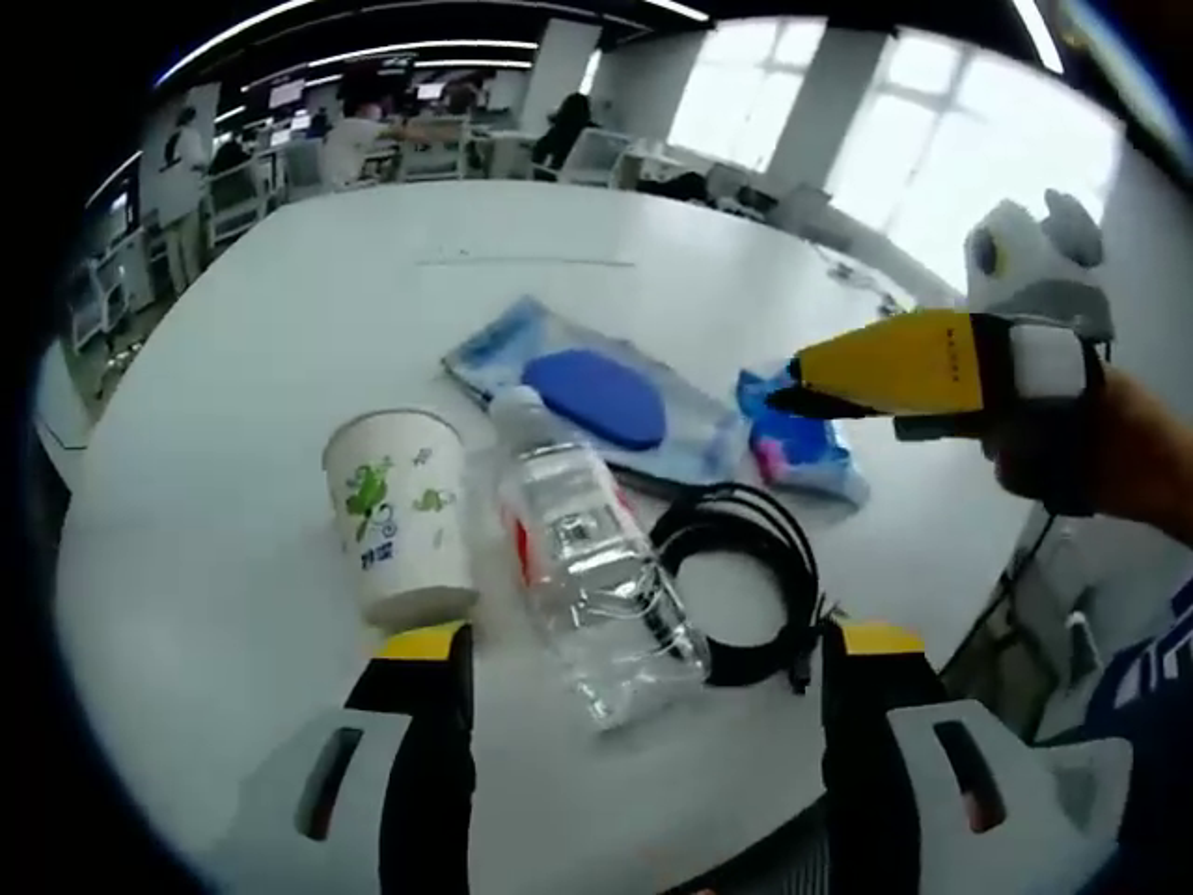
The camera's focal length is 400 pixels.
Suppose the paper cup is pushed on its left side, camera view. Does it slide toward the blue pouch?
=> Yes
In a mirrored, selfie-style preview of this shot, which way from the blue pouch is the small blue packet at [804, 448]: right or left?
=> Left
If the paper cup's image x-coordinate (increasing rightward) were mistakenly reported using the small blue packet at [804, 448]'s, would the value be too large or too small?
=> Too large
Which would a lidar pulse from the camera bounce back from later: the paper cup or the small blue packet at [804, 448]?
=> The small blue packet
Which wording, farther from or closer to, turns 'the blue pouch is ___ the lens than the paper cup' into an incorrect statement?
=> Closer to
